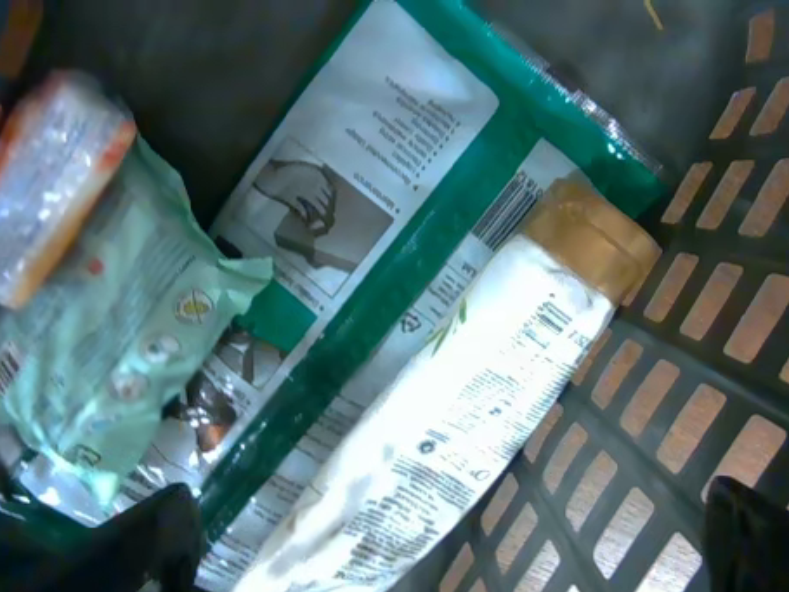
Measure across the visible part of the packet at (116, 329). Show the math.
True size ≈ 10.3 cm
Opposite edges: (29, 445), (195, 225)
Size in the image = √((195 - 29)² + (445 - 225)²) = 276 px
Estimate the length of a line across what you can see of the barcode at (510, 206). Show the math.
True size ≈ 3.2 cm
Opposite edges: (483, 243), (531, 179)
Size in the image = √((531 - 483)² + (243 - 179)²) = 80 px
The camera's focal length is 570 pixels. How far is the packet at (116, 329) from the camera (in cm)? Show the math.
Distance from the camera = focal length × true size / size in the image = 570 × 10.3 / 276 = 21.3 cm
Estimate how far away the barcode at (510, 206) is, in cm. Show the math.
Distance from the camera = focal length × true size / size in the image = 570 × 3.2 / 80 = 22.8 cm
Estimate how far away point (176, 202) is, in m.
0.20
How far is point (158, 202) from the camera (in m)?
0.20
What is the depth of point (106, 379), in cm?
19.7
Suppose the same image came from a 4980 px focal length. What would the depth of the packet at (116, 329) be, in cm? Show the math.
Distance from the camera = focal length × true size / size in the image = 4980 × 10.3 / 276 = 185.8 cm
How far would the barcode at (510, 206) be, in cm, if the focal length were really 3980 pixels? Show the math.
Distance from the camera = focal length × true size / size in the image = 3980 × 3.2 / 80 = 159.2 cm
